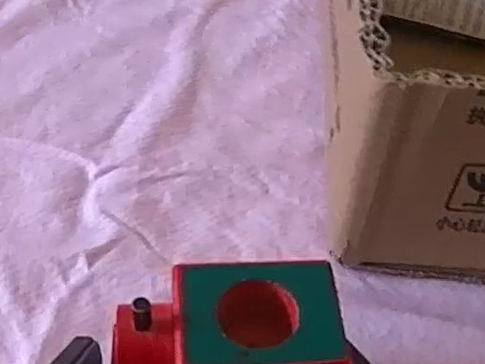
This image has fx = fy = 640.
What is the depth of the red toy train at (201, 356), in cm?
13.0
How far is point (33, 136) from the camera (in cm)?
22.7
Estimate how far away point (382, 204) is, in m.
0.170
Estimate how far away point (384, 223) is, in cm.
17.6
